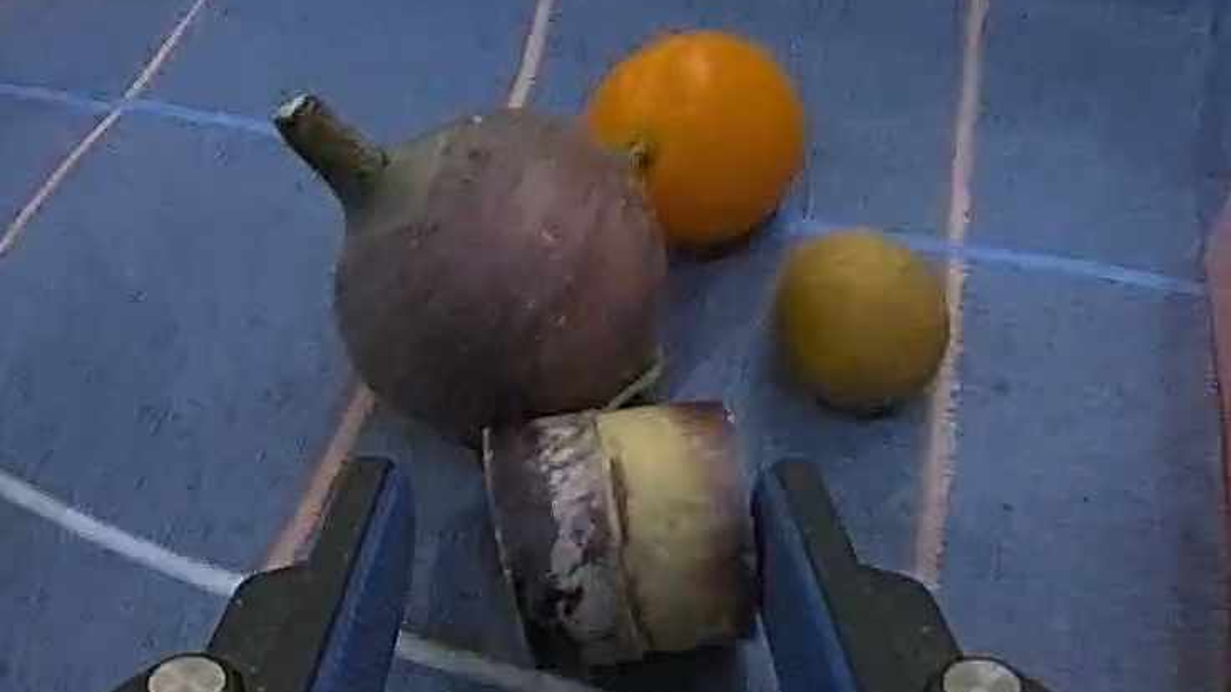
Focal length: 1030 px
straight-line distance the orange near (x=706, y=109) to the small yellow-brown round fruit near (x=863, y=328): 4 cm
